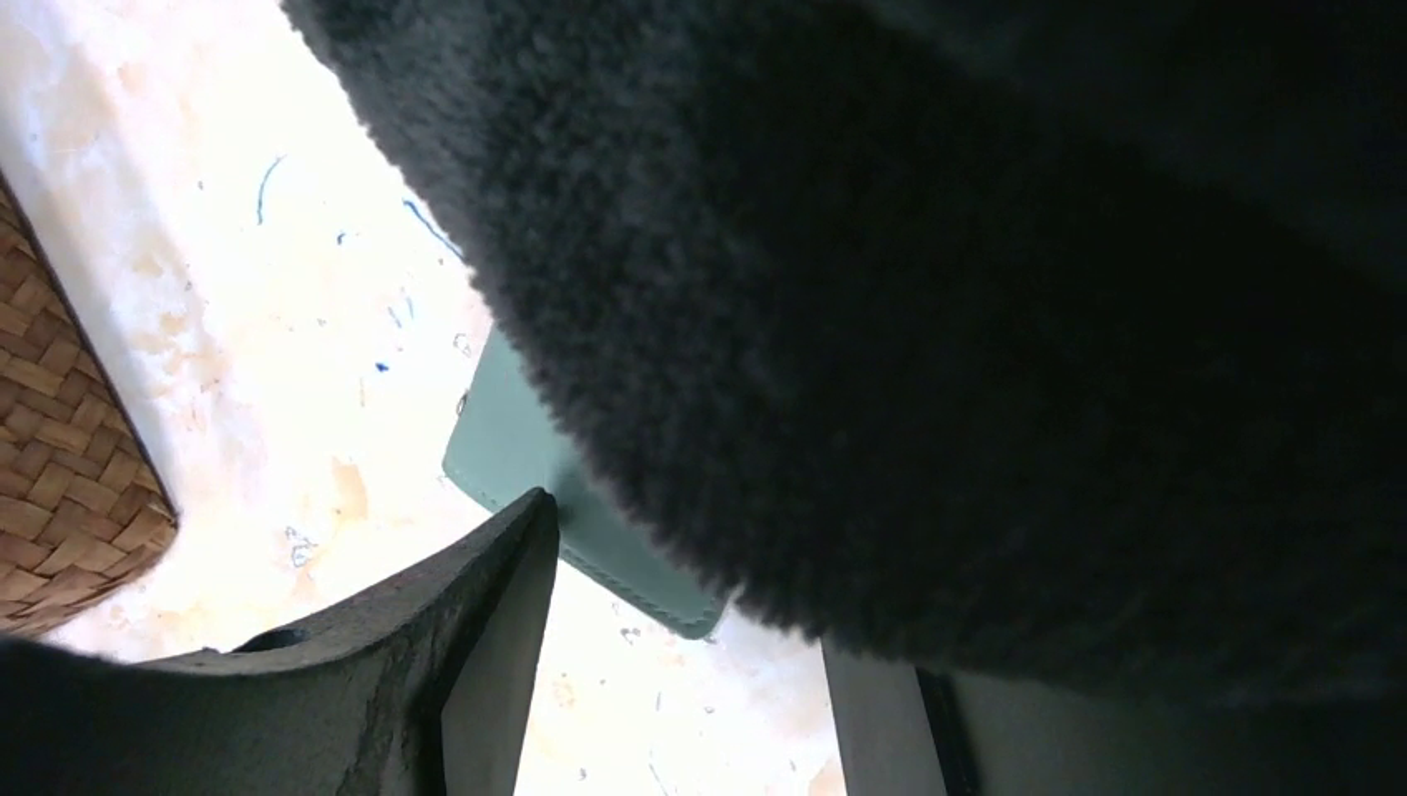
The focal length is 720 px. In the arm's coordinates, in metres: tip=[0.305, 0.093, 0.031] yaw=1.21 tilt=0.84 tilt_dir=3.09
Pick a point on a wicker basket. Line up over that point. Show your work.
Wicker basket: pixel (85, 509)
Spot straight below the gripper: (710, 486)
Gap right in the image ≈ -0.171 m
Gap up in the image ≈ -0.013 m
Image right, in the arm's axes = (cos(yaw), sin(yaw)) = (cos(1.21), sin(1.21)) = (0.353, 0.936)
Image up, in the arm's axes = (-sin(yaw), cos(yaw)) = (-0.936, 0.353)
Move = gap right × image right + gap up × image up = -0.171 × (0.353, 0.936) + (-0.013) × (-0.936, 0.353) = (-0.048, -0.165) m
Goal = tip + move = (0.305, 0.093) + (-0.048, -0.165) = (0.257, -0.072) m
Distance to move = √((-0.048)² + (-0.165)²) = 0.172 m
Already lined up (within 0.02 m)? 0.172 ≥ 0.02, so no
